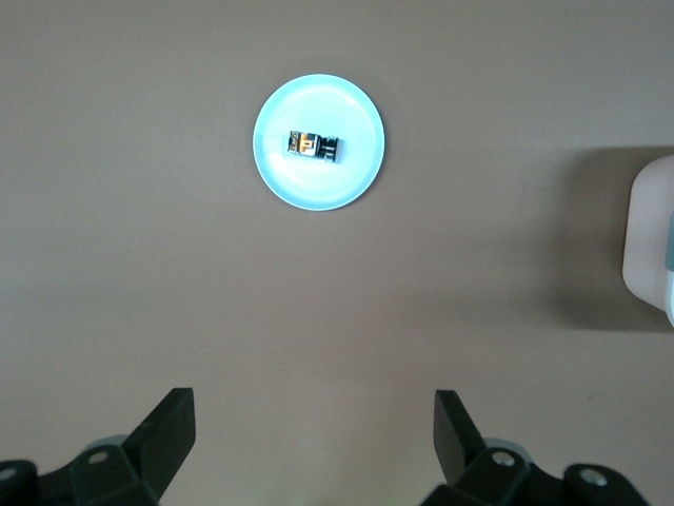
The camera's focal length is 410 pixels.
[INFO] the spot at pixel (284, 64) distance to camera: 0.574 m
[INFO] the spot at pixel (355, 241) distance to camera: 0.603 m
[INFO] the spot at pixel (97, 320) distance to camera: 0.663 m
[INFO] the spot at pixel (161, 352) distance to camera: 0.660 m
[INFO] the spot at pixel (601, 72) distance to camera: 0.537 m
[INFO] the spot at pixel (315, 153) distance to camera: 0.555 m
